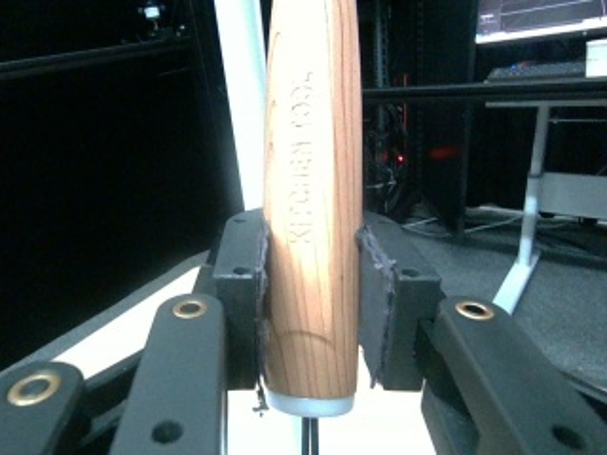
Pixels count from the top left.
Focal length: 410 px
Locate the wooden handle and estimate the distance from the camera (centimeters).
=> (312,190), 9.2cm
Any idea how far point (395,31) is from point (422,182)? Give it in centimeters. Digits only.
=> 73.0
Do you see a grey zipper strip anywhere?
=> nope
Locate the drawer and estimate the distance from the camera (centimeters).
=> not in frame
